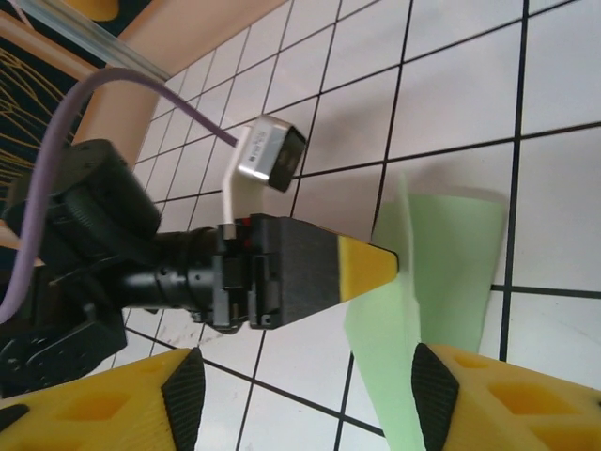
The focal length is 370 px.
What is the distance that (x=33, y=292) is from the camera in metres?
0.235

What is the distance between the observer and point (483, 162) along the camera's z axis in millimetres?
253

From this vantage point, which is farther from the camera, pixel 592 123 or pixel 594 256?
pixel 592 123

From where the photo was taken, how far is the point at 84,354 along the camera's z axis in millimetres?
239

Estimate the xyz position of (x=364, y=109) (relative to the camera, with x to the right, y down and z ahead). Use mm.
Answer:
(61, -113, 349)

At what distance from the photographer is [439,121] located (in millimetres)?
287

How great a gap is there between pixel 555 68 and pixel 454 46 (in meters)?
0.089

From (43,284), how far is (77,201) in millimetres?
84

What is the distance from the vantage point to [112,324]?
247 millimetres

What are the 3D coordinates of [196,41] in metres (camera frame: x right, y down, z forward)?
(-0.198, -0.359, 0.705)

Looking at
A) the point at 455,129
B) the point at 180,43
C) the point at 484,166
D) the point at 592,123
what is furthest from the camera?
the point at 180,43

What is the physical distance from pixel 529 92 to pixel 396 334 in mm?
186

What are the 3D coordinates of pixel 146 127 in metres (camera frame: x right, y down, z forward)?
(-0.339, -0.224, 0.811)

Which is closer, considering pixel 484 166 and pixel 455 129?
pixel 484 166

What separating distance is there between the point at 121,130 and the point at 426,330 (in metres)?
0.760

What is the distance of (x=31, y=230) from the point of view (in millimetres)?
172

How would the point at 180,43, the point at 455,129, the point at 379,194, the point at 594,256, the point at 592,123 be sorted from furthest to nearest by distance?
the point at 180,43 > the point at 379,194 > the point at 455,129 > the point at 592,123 > the point at 594,256

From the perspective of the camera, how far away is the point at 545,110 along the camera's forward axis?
23.6 centimetres

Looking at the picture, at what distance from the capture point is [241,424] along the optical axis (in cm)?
32.1

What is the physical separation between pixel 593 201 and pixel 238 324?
21.0cm

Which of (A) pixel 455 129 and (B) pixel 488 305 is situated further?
(A) pixel 455 129

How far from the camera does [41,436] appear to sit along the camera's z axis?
0.189 ft

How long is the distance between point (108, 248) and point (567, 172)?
274 mm
